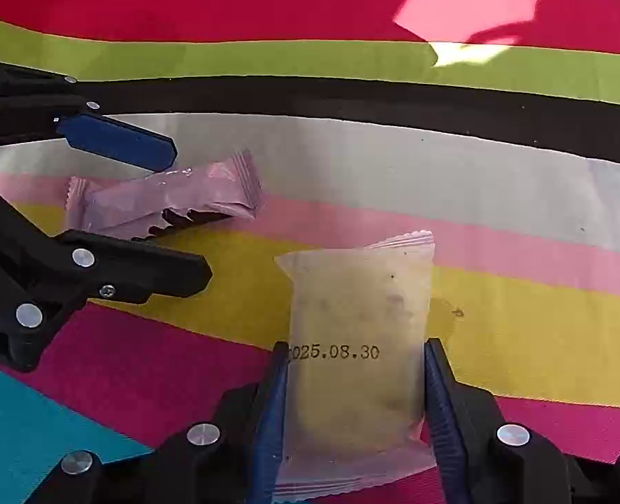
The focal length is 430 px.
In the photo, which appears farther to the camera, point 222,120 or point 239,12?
point 239,12

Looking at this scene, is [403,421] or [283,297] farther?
[283,297]

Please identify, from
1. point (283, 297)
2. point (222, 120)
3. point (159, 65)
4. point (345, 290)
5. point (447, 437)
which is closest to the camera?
point (447, 437)

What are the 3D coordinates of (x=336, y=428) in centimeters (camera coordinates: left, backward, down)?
(-0.6, -10.3, 4.5)

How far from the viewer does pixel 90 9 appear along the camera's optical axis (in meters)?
0.31

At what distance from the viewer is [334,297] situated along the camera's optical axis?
12.2 cm

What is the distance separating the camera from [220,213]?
169 millimetres

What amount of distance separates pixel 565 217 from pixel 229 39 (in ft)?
0.83

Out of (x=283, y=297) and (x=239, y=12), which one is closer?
(x=283, y=297)

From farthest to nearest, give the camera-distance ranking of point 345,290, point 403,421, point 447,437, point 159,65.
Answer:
point 159,65
point 345,290
point 403,421
point 447,437

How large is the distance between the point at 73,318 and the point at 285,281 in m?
0.09

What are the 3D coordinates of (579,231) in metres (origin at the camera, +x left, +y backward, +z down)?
(-0.110, -0.151, -0.009)

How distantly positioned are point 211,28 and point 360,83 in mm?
141

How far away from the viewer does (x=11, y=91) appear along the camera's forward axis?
14.6 cm

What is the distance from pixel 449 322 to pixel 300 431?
6.2cm

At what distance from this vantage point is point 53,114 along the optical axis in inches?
6.06

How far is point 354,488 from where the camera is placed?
4.02 inches

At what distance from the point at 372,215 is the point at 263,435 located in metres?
0.11

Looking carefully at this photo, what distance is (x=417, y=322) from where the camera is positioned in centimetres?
11.7

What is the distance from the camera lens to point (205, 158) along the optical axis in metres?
0.21

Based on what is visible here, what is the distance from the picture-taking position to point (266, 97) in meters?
0.24

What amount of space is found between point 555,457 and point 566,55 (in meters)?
0.24

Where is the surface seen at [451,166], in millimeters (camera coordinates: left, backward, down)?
(-63, -184, -39)
